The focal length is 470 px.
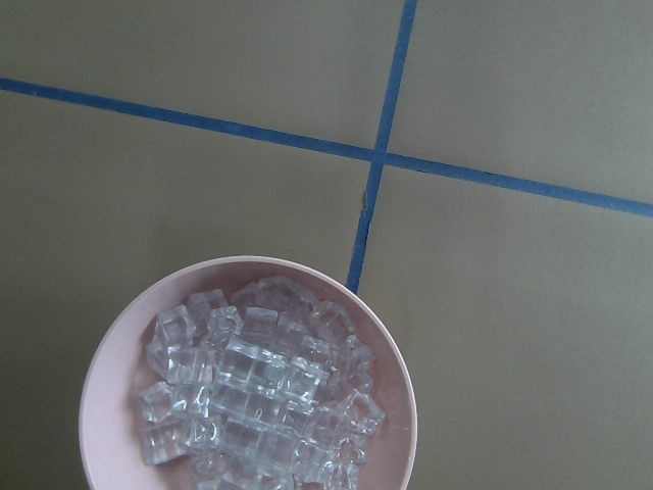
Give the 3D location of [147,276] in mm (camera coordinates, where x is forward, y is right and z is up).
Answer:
(382, -146, -27)

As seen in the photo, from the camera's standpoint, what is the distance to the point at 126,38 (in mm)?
390

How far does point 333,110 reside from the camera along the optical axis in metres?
0.386

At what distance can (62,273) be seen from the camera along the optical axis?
1.257 feet

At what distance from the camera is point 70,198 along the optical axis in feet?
1.265

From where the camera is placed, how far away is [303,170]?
38.5cm

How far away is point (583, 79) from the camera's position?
1.262 ft

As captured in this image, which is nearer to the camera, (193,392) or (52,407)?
(193,392)

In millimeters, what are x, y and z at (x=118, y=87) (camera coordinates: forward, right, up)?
(389, -172, 129)

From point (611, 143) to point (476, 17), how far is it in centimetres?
15.0

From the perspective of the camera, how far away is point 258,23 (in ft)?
1.278

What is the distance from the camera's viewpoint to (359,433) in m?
0.327

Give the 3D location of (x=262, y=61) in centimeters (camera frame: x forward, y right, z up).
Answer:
(38.8, -5.3, 14.9)

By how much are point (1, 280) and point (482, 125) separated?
41.1cm

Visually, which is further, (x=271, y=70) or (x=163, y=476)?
(x=271, y=70)

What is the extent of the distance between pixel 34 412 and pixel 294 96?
331 millimetres

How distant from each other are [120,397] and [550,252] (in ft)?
1.109

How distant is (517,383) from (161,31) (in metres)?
0.408

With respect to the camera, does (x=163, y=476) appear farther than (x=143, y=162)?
No

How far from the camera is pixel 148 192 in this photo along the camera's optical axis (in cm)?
38.5

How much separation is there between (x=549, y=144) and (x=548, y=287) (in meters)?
0.116
